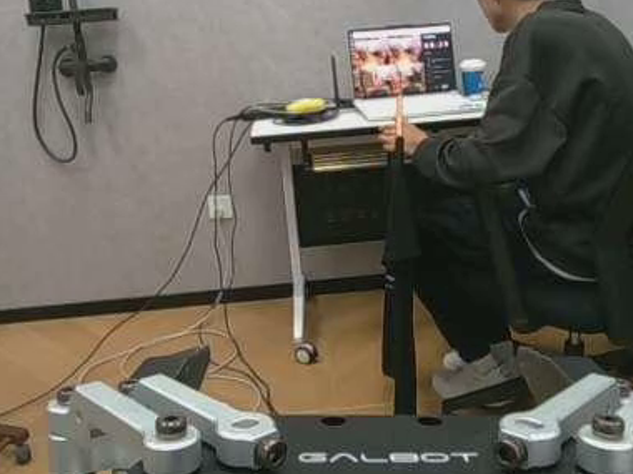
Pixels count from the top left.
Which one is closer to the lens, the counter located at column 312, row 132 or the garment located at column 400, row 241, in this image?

The garment is closer to the camera.

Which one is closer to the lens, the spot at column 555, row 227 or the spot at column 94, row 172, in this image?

The spot at column 555, row 227 is closer to the camera.

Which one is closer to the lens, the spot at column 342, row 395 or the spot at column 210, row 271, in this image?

The spot at column 342, row 395 is closer to the camera.

